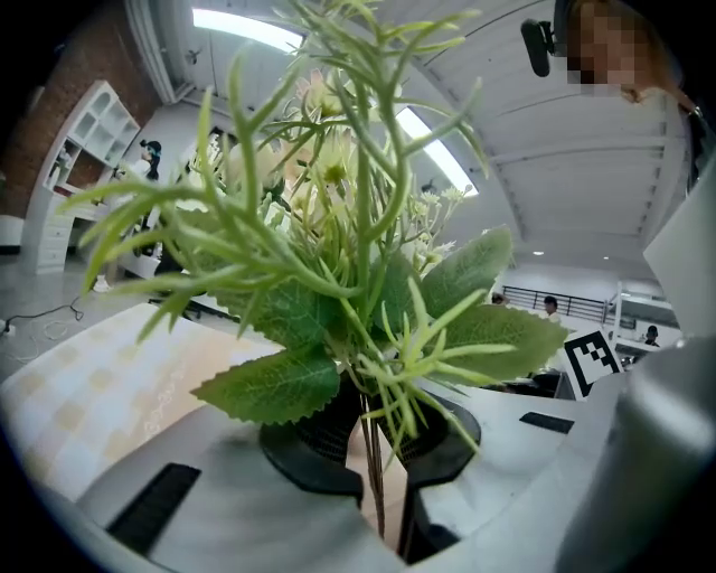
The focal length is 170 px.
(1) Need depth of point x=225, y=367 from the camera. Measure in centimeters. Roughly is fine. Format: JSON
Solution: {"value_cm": 24}
